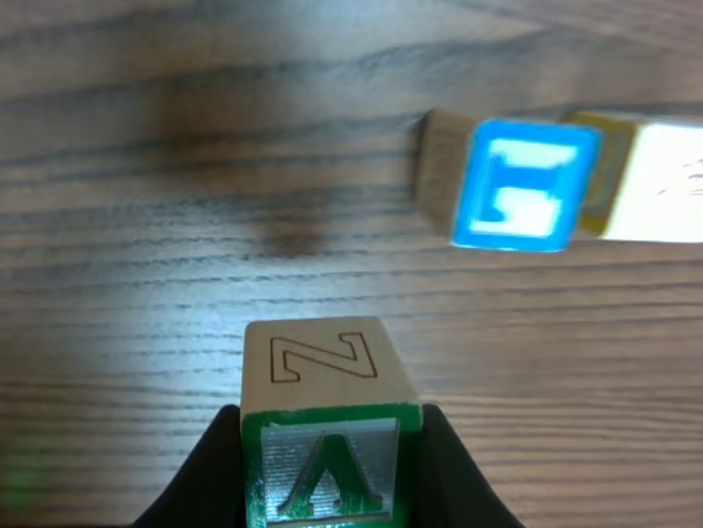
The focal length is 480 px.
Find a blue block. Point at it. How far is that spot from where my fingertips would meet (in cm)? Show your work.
Where the fingertips would meet: pixel (318, 434), depth ≈ 9.5 cm
Blue block: pixel (533, 159), depth ≈ 10.9 cm
Ahead = object depth − fingertip depth = 10.9 − 9.5 = 1.4 cm
Right of the fingertips ≈ 4.9 cm
Down from the fingertips ≈ -5.8 cm
Distance = √(ahead² + right² + down²) = √(1.4² + 4.9² + (-5.8)²) = 7.7 cm
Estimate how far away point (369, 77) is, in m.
0.12
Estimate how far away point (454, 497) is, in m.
0.06
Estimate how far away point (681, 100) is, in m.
0.14
